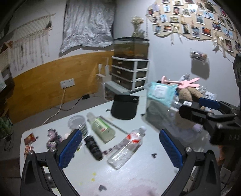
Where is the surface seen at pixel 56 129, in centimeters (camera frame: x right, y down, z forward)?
(-36.9, 15.3, 43.0)

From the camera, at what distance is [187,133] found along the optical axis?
31.0 cm

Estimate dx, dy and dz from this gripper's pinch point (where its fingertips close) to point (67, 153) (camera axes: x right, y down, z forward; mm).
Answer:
(-50, 13, -62)

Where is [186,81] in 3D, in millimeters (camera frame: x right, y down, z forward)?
(358, -117, 397)

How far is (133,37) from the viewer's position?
0.586 metres

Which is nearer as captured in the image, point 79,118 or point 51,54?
point 79,118

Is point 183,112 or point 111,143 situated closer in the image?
point 183,112

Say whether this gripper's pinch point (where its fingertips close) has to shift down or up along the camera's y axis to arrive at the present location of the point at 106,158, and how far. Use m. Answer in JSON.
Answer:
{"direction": "down", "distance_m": 0.193}

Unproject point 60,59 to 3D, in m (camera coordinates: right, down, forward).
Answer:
(-0.650, -0.473, 0.774)

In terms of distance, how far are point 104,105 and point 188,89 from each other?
539 millimetres

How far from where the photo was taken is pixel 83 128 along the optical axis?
387 millimetres

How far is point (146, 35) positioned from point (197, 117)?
35.61 inches

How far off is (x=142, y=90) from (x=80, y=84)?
0.733 meters

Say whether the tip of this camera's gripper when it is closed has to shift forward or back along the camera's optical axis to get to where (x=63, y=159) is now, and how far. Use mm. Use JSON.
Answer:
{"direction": "back", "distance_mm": 71}

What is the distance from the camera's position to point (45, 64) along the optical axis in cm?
68.5

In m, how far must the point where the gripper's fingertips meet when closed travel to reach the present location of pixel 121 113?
0.415

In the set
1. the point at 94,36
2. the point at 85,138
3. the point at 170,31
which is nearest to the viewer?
the point at 85,138

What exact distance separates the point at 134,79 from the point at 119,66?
19.7cm

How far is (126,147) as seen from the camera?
32.3cm

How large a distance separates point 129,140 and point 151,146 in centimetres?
12.6

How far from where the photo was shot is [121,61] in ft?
2.566

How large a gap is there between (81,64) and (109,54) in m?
0.395

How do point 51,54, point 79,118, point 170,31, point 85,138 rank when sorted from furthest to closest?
point 51,54, point 170,31, point 79,118, point 85,138

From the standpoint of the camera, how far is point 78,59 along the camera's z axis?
35.31 inches

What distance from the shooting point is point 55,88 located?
2.868ft

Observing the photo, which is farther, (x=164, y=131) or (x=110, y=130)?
(x=110, y=130)

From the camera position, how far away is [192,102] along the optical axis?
0.291 m
